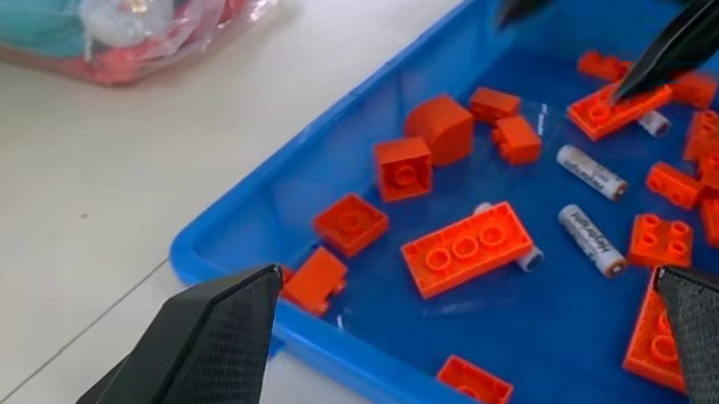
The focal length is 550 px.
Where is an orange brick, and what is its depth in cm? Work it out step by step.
Pixel: (439, 120)
Edge pixels: (420, 104), (467, 155)
Size in the image = √((467 − 420)² + (155 − 104)²) = 69 px
Real size ≈ 4.2 cm
Depth = focal length × real size / size in the image = 550 × 4.2 / 69 = 33.5 cm
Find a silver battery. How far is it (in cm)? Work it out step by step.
Pixel: (581, 229)
Edge pixels: (563, 209), (619, 272)
Size in the image = √((619 − 563)² + (272 − 209)²) = 84 px
Real size ≈ 4.5 cm
Depth = focal length × real size / size in the image = 550 × 4.5 / 84 = 29.5 cm
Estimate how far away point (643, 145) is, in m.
0.350
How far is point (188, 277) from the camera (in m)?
0.216
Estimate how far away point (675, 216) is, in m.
0.307
